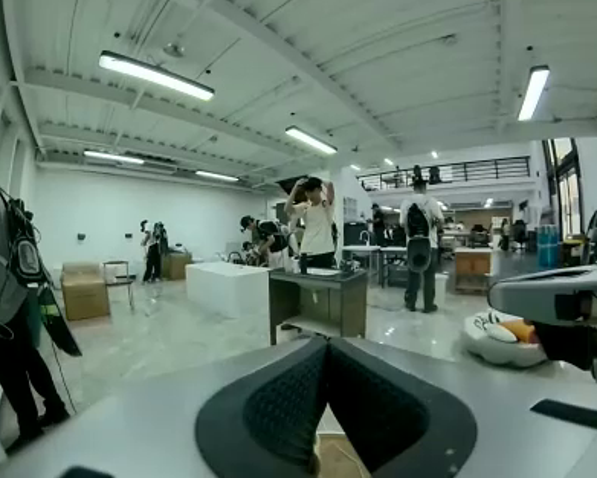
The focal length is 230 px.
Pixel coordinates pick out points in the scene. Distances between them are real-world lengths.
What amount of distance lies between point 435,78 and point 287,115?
2.139 meters

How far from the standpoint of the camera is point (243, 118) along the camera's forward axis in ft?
11.049

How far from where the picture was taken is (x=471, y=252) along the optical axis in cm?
332.4

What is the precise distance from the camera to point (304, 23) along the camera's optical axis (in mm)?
1557

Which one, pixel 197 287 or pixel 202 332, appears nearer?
pixel 202 332

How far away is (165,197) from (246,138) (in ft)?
8.948

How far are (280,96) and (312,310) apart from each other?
8.894 ft

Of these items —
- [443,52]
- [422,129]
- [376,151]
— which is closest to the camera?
[443,52]

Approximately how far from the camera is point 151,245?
184.68 inches

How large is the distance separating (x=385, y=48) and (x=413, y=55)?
321 mm

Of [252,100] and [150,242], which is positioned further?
[150,242]

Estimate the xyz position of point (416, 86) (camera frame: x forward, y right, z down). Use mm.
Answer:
(2299, 1425, -1912)

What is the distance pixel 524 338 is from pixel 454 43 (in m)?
2.718

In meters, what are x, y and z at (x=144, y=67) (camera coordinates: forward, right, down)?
(1.593, -1.431, -1.504)

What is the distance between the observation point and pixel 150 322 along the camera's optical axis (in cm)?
265.0

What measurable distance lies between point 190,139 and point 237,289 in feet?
10.074

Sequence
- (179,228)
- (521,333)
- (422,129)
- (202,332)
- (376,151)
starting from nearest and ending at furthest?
(521,333) < (202,332) < (422,129) < (376,151) < (179,228)

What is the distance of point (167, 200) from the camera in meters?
5.153

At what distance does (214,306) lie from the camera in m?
3.238

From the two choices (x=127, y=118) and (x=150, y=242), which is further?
(x=150, y=242)

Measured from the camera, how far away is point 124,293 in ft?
12.368

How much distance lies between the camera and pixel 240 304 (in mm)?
2970

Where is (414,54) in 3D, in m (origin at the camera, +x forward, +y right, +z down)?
(1.764, 1.141, -1.899)
